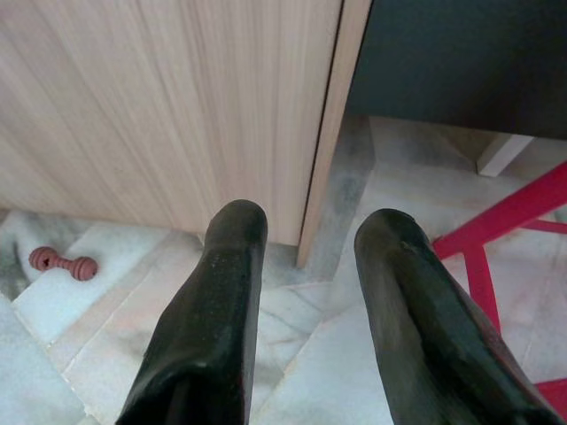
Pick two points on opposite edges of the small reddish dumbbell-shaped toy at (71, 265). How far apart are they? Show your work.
True span ≈ 11.0 cm
Endpoints: (29, 255), (96, 272)
Span in the image = √((96 − 29)² + (272 − 255)²) = 69 px
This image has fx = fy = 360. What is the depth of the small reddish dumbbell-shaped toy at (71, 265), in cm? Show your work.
Depth = focal length × true span ÷ span in the image = 360 × 11.0 ÷ 69 = 57.4 cm
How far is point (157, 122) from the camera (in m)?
0.339
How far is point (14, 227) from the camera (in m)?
0.645
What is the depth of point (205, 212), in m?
0.487
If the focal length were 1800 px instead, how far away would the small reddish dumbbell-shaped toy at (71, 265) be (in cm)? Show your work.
Depth = focal length × true span ÷ span in the image = 1800 × 11.0 ÷ 69 = 287.0 cm
